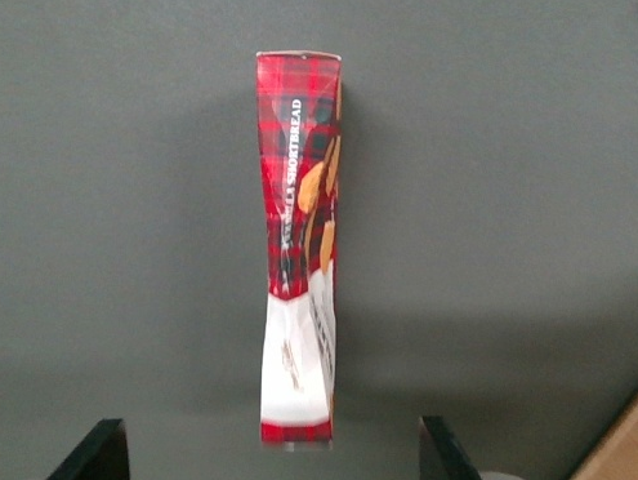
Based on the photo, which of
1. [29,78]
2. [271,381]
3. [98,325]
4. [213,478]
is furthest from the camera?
[213,478]

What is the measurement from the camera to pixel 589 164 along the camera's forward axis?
355mm

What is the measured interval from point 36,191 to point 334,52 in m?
0.228

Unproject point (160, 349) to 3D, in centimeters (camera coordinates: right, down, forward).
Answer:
(-12.0, 8.2, 37.1)

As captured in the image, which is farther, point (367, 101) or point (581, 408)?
point (581, 408)

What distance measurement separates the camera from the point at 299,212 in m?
0.245

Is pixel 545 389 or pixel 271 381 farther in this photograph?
pixel 545 389

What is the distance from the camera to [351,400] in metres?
0.381

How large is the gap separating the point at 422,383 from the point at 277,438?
0.493ft

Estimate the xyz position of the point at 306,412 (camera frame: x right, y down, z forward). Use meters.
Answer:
(-0.007, 0.093, 0.266)

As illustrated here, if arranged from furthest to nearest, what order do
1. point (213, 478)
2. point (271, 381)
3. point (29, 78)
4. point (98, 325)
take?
1. point (213, 478)
2. point (98, 325)
3. point (29, 78)
4. point (271, 381)

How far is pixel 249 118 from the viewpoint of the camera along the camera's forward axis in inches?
13.53

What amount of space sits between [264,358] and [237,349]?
116 mm

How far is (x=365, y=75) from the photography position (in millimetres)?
341

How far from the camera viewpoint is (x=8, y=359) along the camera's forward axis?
369mm

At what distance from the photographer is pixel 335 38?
13.23 inches

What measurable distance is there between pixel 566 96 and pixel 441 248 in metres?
0.132

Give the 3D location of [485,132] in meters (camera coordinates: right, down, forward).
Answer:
(0.114, -0.073, 0.349)

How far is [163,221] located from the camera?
354mm

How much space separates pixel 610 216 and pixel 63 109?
38.9 cm

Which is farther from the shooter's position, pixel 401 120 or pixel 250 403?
pixel 250 403

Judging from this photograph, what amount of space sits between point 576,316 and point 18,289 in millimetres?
414

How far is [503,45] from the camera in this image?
0.340m
